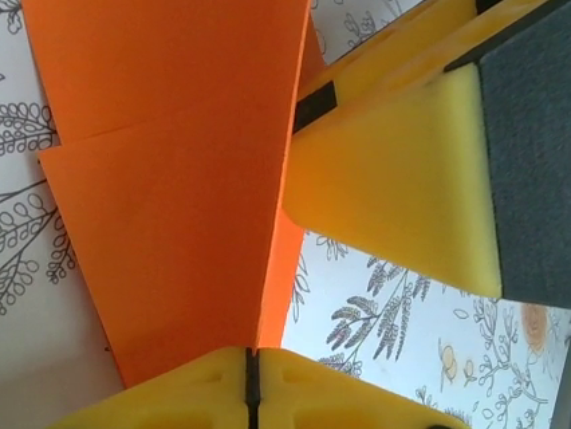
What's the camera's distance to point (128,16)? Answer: ~9.8 cm
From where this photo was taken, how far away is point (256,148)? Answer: ~9.5 cm
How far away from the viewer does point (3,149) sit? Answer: ~9.1 cm
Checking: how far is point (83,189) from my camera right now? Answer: ~9.6 cm
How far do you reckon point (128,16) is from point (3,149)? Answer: ~3.5 cm
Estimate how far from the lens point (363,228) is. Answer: ~8.9 cm
